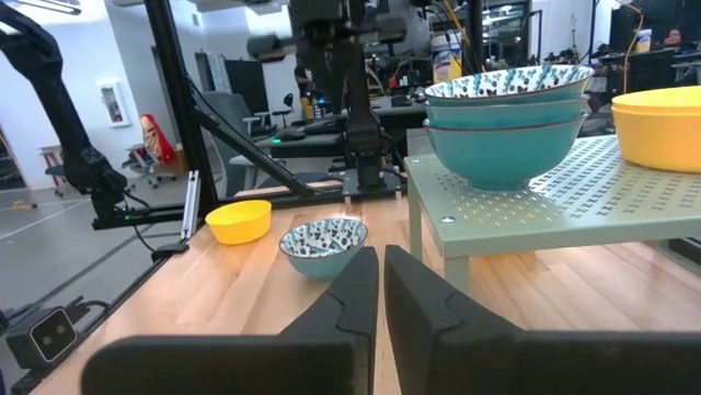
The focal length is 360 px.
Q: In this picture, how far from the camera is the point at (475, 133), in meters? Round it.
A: 0.24 m.
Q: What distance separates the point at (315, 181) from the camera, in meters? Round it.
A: 0.90 m.
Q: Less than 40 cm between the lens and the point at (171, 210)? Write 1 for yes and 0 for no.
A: 0
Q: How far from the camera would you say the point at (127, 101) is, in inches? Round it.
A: 184 in.
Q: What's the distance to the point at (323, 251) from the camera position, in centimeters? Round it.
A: 52 cm.
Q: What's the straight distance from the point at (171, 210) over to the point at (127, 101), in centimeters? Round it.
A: 480 cm.
